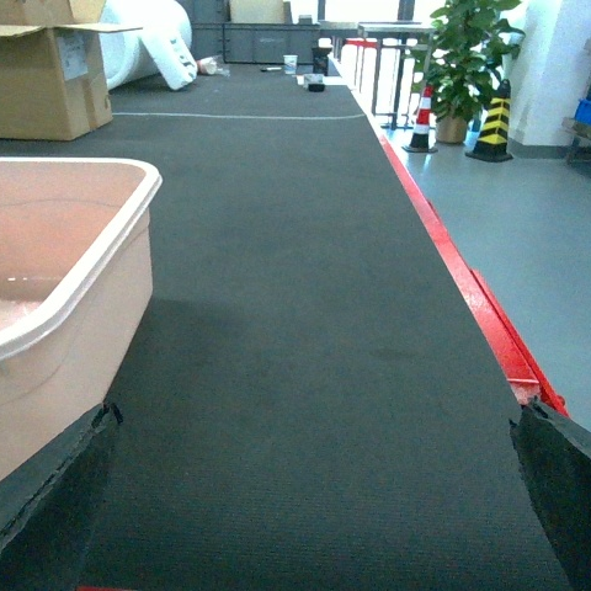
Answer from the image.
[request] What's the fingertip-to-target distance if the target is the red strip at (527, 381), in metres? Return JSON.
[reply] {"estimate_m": 0.416}
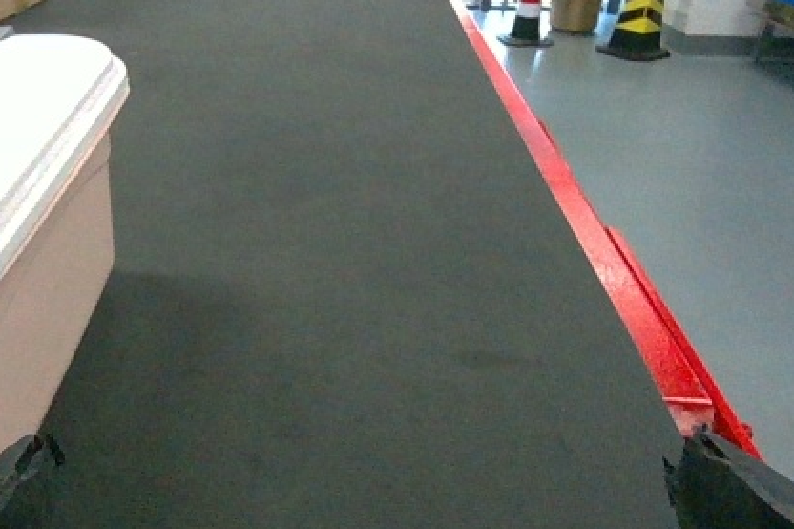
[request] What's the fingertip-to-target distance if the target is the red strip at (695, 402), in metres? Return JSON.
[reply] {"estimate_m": 0.416}
